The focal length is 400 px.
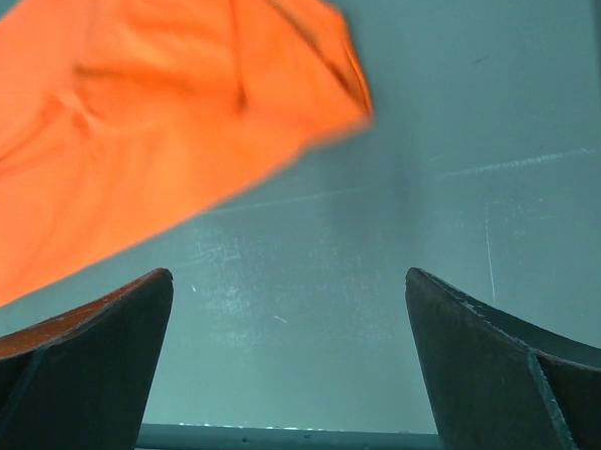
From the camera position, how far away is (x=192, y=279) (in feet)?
1.07

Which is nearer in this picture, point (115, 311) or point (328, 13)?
point (115, 311)

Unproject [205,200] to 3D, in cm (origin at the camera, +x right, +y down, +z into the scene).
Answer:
(-7.5, -2.0, 31.2)

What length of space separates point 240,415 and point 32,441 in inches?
11.34

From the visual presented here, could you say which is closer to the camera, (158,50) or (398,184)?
(398,184)

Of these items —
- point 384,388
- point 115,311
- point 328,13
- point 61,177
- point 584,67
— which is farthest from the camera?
point 61,177

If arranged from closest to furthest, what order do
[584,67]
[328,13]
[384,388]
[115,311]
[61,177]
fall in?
[115,311], [584,67], [328,13], [384,388], [61,177]

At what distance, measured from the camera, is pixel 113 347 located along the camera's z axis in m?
0.10

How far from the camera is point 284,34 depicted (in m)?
0.27

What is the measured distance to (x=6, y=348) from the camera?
74 millimetres

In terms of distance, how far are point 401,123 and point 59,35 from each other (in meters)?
0.30

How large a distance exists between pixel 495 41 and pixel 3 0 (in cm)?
41.0

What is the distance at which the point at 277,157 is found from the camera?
286 mm

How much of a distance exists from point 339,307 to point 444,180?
11.6 centimetres

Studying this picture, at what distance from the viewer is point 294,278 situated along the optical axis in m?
0.30

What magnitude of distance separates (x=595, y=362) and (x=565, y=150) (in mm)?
210

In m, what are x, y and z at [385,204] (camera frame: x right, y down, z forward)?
(0.058, -0.014, 0.271)

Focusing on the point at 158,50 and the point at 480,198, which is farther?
the point at 158,50

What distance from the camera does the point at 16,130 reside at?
0.35 meters

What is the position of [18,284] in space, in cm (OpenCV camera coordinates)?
(-28.1, 5.9, 38.9)

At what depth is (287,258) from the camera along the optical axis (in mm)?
299

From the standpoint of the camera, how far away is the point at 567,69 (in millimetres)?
229

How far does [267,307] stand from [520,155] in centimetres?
20.5
